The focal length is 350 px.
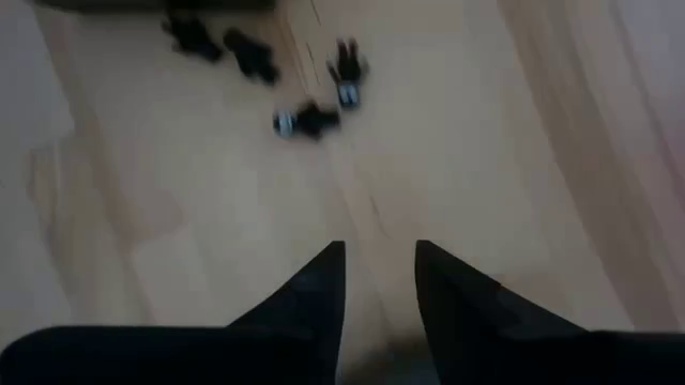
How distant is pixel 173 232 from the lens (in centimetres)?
19.9

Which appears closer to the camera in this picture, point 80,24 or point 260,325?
point 260,325

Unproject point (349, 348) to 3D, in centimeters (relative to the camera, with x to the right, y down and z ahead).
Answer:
(0.2, 8.4, 18.9)

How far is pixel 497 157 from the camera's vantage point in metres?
0.178

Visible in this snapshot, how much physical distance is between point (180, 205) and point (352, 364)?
13.1 centimetres

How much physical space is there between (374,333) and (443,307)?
118mm

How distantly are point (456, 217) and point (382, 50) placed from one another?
3.77 inches

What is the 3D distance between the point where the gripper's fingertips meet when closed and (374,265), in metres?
0.080

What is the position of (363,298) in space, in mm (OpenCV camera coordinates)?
(9, 56, 188)

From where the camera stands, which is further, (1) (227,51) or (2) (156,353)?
(1) (227,51)

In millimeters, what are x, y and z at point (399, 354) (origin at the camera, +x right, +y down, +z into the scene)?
(29, 86, 186)

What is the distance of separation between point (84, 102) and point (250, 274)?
0.143 metres

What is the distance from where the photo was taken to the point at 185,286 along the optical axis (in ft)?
0.654

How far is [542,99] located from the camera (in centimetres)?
17.4

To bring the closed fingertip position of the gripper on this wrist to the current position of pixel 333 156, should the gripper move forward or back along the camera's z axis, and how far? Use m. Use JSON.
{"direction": "forward", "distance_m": 0.078}

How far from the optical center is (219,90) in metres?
0.193

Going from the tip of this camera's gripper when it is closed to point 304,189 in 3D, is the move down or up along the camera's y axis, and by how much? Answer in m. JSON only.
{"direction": "up", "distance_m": 0.021}

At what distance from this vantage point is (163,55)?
0.197 metres

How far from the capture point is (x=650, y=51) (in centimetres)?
16.8

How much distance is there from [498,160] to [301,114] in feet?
0.345

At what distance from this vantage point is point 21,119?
0.208m

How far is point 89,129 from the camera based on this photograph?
203mm

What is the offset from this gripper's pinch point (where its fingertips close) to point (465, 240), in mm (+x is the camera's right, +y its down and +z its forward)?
(51, 5, 72)

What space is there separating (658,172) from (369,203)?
14.3 centimetres

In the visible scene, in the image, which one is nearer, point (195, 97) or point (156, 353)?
point (156, 353)

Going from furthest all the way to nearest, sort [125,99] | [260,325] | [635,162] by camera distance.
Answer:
[125,99]
[635,162]
[260,325]

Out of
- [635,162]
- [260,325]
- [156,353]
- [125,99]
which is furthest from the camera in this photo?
[125,99]
